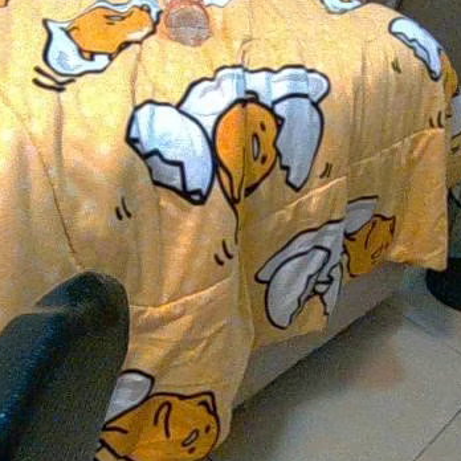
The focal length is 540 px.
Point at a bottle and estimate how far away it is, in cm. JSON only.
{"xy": [187, 19], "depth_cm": 63.7}
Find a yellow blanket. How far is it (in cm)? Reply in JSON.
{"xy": [36, 139], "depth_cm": 45.2}
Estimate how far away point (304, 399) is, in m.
0.942
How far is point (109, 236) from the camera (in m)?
0.487
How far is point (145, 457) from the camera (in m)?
0.608
